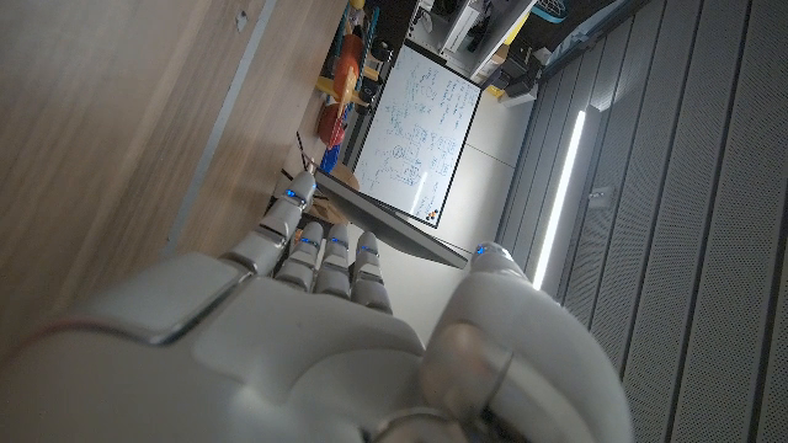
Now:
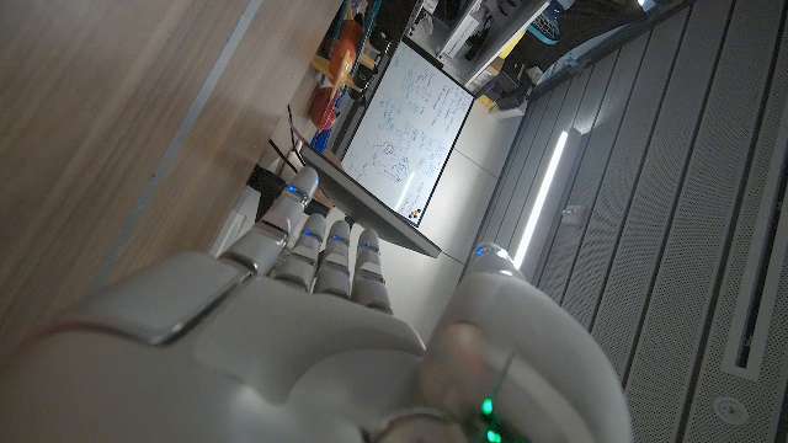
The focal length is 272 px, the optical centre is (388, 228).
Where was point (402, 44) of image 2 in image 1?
[403, 48]
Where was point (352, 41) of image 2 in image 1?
[354, 56]
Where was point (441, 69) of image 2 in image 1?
[444, 65]
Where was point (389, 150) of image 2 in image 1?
[400, 154]
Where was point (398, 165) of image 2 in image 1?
[410, 168]
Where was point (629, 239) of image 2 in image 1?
[667, 218]
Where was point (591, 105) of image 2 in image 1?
[608, 79]
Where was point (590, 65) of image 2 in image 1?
[602, 38]
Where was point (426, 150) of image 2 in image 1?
[437, 149]
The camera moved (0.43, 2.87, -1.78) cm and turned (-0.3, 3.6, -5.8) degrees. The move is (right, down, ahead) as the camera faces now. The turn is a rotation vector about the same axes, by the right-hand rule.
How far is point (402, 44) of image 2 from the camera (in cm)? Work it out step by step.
Match in image 1: (403, 48)
Lens distortion: small, but non-square pixels can throw off triangulation
Depth by eye ≈ 209.0 cm
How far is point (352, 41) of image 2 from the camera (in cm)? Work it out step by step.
Match in image 1: (354, 56)
Lens distortion: small, but non-square pixels can throw off triangulation
Depth by eye ≈ 68.4 cm
